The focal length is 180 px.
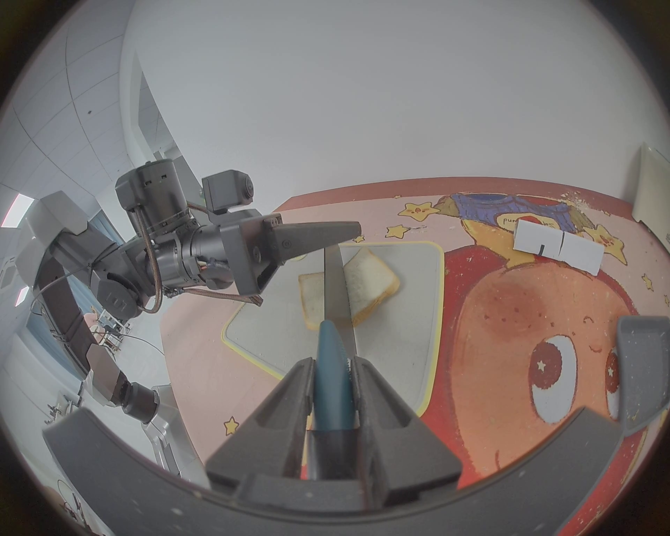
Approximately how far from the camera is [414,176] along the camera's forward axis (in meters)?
0.373

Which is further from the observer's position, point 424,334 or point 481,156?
point 481,156

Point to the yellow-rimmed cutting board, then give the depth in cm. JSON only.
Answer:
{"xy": [411, 293], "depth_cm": 16.7}

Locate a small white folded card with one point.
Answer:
[559,243]

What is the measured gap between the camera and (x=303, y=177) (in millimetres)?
550

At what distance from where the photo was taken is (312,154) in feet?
1.551

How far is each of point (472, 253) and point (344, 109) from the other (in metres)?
0.410

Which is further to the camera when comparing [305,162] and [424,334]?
[305,162]

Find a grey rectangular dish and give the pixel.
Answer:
[642,363]

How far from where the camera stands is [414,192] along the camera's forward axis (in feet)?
1.066

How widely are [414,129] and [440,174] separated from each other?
112 mm

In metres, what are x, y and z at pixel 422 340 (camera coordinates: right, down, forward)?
(0.070, 0.059, 0.130)

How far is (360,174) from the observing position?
0.446 metres

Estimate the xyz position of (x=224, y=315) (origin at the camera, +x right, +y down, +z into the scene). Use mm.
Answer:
(-175, 77, 255)

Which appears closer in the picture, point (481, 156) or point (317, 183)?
point (481, 156)

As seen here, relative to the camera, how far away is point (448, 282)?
0.161 metres

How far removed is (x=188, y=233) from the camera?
130mm

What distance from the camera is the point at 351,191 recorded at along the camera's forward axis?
1.457ft

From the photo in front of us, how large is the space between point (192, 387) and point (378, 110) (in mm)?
583

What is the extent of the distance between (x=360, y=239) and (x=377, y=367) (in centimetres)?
18.6
